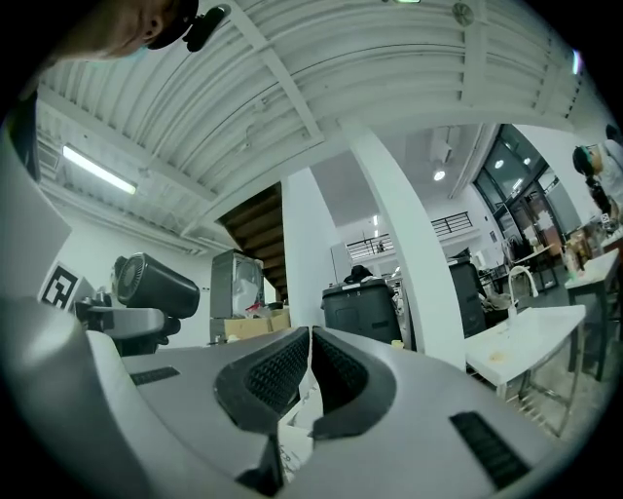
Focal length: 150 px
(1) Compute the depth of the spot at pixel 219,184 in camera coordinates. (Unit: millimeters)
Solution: It's about 1754 millimeters away.
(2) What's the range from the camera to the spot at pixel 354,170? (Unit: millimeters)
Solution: Roughly 4780 millimeters from the viewpoint.
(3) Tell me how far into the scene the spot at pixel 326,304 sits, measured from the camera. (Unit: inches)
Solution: Its depth is about 43.6 inches.
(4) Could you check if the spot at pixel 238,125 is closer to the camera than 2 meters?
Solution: Yes
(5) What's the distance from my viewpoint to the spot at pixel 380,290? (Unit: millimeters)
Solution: Somewhere near 985 millimeters.
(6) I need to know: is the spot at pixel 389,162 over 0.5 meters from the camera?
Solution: Yes
